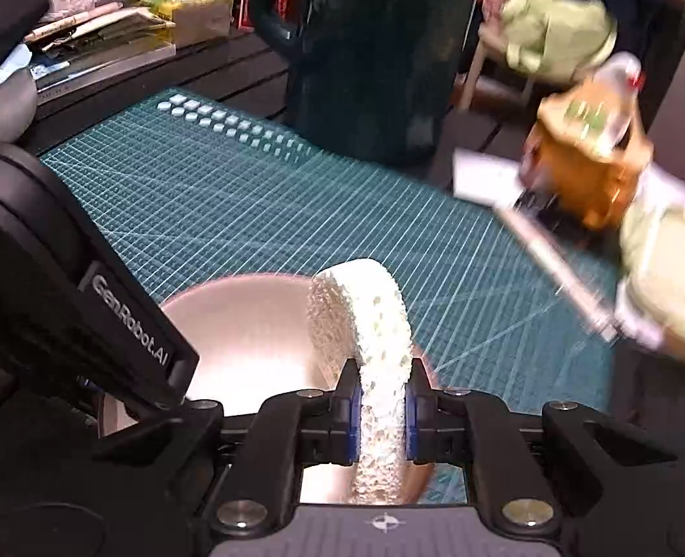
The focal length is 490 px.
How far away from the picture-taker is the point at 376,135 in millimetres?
382

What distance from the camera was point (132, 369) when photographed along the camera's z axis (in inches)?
4.62

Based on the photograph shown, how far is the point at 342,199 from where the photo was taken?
0.353 metres

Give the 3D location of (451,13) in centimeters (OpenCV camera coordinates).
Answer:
(8.0, -20.3, 32.8)

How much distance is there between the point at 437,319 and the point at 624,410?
0.415 feet

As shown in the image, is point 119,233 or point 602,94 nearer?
point 119,233

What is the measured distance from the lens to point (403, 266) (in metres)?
0.307

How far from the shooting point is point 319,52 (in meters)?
0.357

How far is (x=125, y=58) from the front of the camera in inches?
18.29

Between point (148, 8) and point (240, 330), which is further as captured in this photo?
point (148, 8)

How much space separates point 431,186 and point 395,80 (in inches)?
3.54

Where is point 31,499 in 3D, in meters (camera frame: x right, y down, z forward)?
(-0.045, 0.031, 0.054)

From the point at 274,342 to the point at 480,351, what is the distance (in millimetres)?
125

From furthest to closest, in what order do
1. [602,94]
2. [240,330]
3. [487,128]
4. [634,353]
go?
[487,128]
[602,94]
[634,353]
[240,330]

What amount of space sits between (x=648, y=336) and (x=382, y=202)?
0.215 m

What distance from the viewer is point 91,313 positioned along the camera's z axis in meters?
0.103

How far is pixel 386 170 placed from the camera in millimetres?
391

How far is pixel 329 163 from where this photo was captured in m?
0.386

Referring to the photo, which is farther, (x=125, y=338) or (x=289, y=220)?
(x=289, y=220)

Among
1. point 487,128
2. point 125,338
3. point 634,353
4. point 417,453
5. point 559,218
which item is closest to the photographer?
point 417,453

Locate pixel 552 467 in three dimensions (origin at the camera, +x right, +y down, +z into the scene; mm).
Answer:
(37, 34, 76)

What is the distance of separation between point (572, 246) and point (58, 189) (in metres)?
0.353

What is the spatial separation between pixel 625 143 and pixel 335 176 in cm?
23.1
